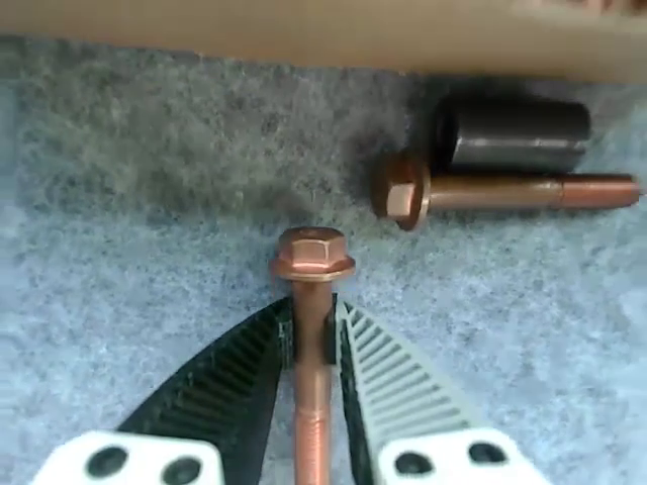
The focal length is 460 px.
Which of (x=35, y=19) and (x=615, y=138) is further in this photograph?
(x=615, y=138)

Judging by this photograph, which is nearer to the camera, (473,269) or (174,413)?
(174,413)

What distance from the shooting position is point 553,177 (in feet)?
0.372

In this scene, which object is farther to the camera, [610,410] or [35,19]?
[610,410]

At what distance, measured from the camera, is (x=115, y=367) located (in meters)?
0.117

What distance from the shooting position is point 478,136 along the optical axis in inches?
4.05

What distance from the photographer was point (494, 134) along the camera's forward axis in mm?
103

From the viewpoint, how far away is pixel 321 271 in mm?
103

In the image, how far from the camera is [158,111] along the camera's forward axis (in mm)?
108

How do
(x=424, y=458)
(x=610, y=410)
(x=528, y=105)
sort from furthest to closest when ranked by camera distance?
1. (x=610, y=410)
2. (x=528, y=105)
3. (x=424, y=458)

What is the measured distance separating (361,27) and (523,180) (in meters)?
0.056

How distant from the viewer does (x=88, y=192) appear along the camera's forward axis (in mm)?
109

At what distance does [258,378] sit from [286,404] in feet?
0.100

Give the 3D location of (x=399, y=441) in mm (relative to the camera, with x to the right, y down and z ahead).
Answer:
(13, 33, 76)

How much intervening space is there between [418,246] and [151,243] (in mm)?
68

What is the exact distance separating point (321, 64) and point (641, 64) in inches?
2.77

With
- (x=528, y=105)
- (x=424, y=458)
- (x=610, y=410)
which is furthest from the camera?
(x=610, y=410)

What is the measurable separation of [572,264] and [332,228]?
0.068m

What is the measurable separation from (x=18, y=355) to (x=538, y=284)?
0.450 feet

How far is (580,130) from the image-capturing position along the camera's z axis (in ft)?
0.347

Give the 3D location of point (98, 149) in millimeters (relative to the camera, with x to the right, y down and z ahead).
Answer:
(-53, -22, 108)

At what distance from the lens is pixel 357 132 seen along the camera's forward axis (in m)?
0.114

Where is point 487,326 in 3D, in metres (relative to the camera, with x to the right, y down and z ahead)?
(0.046, 0.023, 0.127)
